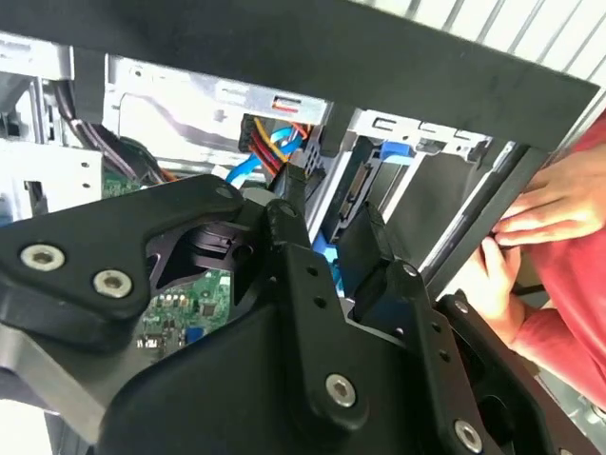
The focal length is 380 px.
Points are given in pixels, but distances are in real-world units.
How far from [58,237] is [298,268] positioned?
51mm

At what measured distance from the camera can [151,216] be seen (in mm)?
89

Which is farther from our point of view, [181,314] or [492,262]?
[492,262]

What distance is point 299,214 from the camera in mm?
122

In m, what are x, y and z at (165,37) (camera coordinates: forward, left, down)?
(0.121, 0.045, -0.062)

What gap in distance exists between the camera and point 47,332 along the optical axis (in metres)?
0.064

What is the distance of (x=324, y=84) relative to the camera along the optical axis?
5.74 inches

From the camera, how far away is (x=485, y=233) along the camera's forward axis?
9.28 inches

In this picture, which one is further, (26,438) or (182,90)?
(26,438)

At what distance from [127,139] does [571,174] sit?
0.465 metres

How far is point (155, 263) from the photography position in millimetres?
94

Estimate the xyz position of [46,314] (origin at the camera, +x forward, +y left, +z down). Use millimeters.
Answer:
(62, 43, 15)

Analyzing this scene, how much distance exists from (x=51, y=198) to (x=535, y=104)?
0.733ft

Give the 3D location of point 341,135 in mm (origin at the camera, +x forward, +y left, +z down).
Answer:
(167, -17, -41)

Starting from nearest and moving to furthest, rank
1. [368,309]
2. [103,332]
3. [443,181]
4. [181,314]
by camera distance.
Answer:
[103,332]
[368,309]
[443,181]
[181,314]

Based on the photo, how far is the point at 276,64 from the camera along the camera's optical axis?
0.446 ft

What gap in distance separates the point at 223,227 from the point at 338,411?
0.206 ft

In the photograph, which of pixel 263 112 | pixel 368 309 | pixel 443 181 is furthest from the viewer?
pixel 443 181

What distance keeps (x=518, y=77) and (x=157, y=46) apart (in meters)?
0.150

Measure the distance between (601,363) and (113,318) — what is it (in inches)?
29.93

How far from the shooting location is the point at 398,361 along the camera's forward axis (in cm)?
8.9

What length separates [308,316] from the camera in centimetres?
7.8

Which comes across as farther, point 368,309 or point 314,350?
point 368,309
